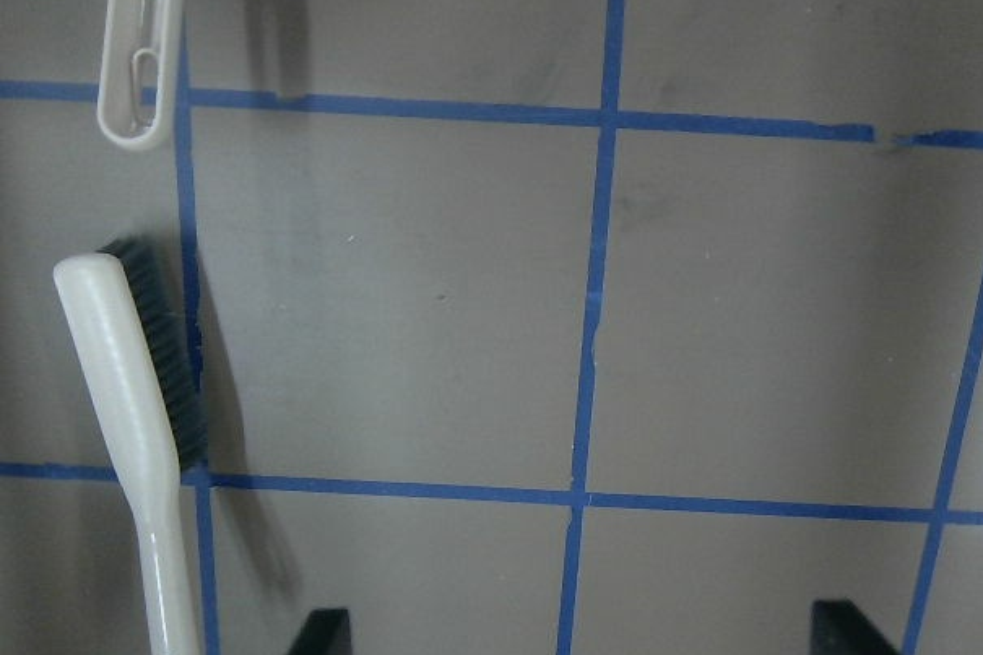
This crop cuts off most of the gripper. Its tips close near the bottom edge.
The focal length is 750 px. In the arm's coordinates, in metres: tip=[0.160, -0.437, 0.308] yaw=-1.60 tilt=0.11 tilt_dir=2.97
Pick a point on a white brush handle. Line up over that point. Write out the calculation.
White brush handle: pixel (103, 317)
Where the gripper would land: (551, 342)
Offset right in the image ≈ -0.241 m
Offset up in the image ≈ 0.030 m
Image right, in the arm's axes = (cos(yaw), sin(yaw)) = (cos(-1.60), sin(-1.60)) = (-0.029, -1.000)
Image up, in the arm's axes = (-sin(yaw), cos(yaw)) = (1.000, -0.029)
Move = offset right × image right + offset up × image up = -0.241 × (-0.029, -1.000) + 0.030 × (1.000, -0.029) = (0.037, 0.240) m
New position = tip + move = (0.160, -0.437) + (0.037, 0.240) = (0.197, -0.197) m
Distance to move = √(0.037² + 0.240²) = 0.243 m
Lined up to begin with (within 0.02 m)? 0.243 ≥ 0.02, so no
